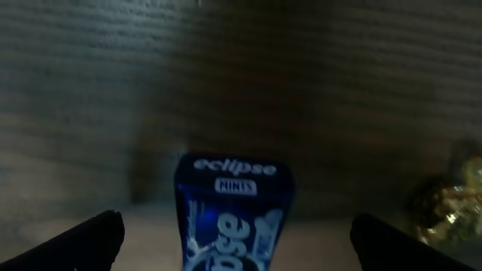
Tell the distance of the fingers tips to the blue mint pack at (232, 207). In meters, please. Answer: Approximately 0.03 meters.
